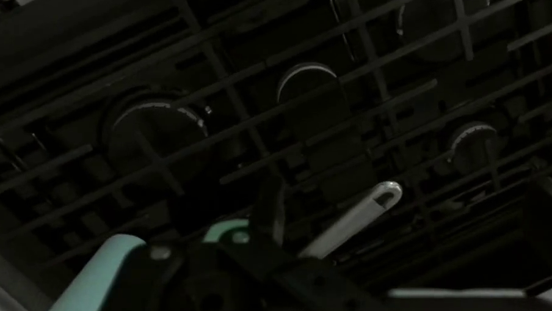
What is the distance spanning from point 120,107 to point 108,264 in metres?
0.160

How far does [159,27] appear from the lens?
0.432 meters

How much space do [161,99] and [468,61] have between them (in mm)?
350

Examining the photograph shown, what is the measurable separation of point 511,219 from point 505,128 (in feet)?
0.505

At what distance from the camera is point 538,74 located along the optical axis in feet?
1.616

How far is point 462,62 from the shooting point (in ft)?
1.655

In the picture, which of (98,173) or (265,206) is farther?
(98,173)

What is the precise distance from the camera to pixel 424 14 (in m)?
0.474

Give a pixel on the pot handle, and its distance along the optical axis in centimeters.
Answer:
(353, 226), 43.2 centimeters

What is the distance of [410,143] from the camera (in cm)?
53.9

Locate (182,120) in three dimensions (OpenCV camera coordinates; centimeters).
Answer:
(-10.1, -3.9, 49.8)

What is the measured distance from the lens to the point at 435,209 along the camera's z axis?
1.929 ft

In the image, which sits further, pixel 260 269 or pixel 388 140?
pixel 388 140

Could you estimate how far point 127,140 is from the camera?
0.498 metres

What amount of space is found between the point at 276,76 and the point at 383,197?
18.3cm

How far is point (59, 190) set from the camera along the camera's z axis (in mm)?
515

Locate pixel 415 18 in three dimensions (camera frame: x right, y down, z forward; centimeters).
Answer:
(15.4, -15.1, 47.7)
